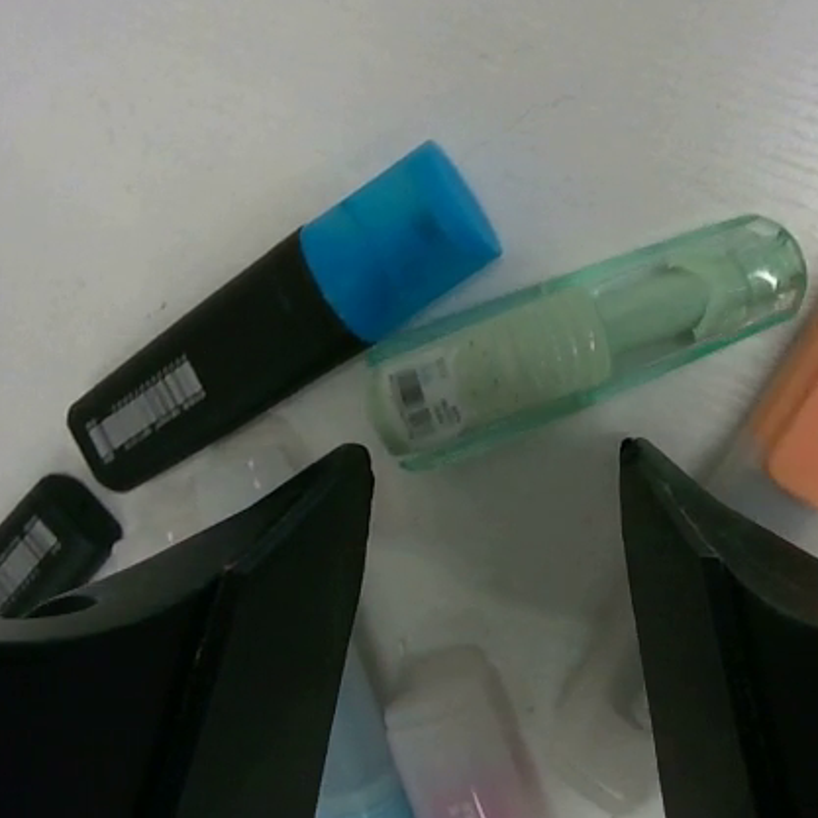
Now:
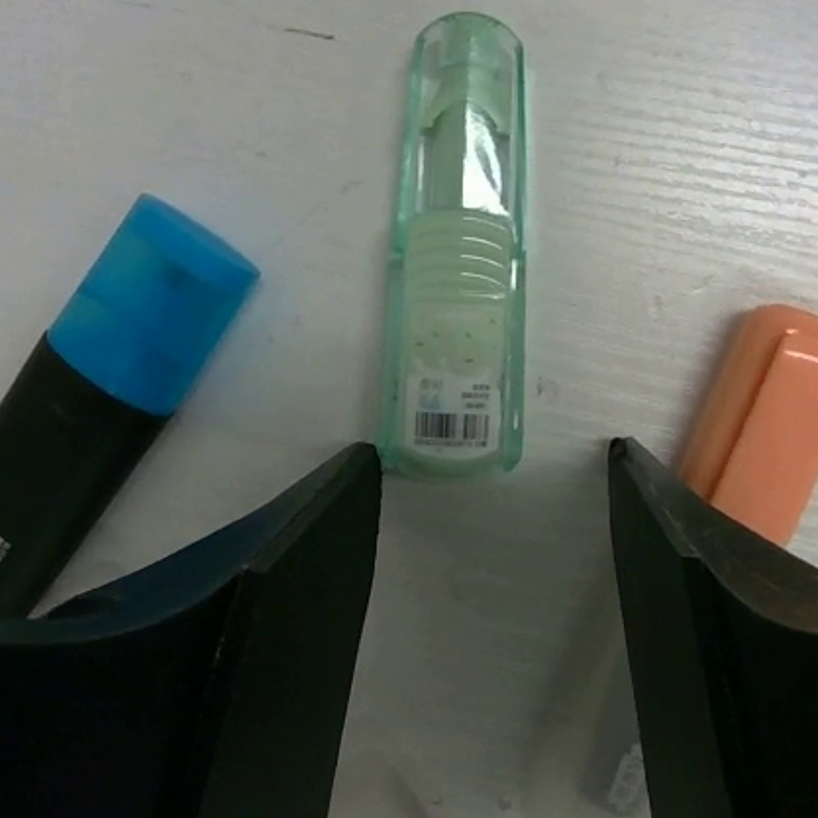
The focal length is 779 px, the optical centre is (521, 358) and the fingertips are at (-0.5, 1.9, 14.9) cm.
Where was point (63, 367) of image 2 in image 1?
[302, 267]
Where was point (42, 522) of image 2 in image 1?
[239, 388]
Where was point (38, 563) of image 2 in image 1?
[221, 419]
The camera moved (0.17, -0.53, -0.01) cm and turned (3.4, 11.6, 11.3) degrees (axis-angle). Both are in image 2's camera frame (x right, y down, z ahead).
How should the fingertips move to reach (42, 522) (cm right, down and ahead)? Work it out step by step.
Same point in image 1: (239, 388)
Lens distortion: too large to triangulate
Depth by eye ≈ 13.8 cm
Right of the camera = (x - centre x) * depth / focal length = (42 - 521) * 13.8 / 779 = -8.5 cm
Down from the camera = (y - centre y) * depth / focal length = (522 - 358) * 13.8 / 779 = 2.9 cm
From the fingertips = (right, down, depth) - fingertips = (-8.5, 2.9, 13.8) - (-0.5, 1.9, 14.9) = (-8.0, 1.0, -1.1) cm
Between the fingers? no
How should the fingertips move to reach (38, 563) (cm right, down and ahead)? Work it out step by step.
Same point in image 1: (221, 419)
Lens distortion: too large to triangulate
Depth by eye ≈ 14.0 cm
Right of the camera = (x - centre x) * depth / focal length = (38 - 521) * 14.0 / 779 = -8.7 cm
Down from the camera = (y - centre y) * depth / focal length = (563 - 358) * 14.0 / 779 = 3.7 cm
From the fingertips = (right, down, depth) - fingertips = (-8.7, 3.7, 14.0) - (-0.5, 1.9, 14.9) = (-8.2, 1.8, -0.9) cm
Between the fingers? no
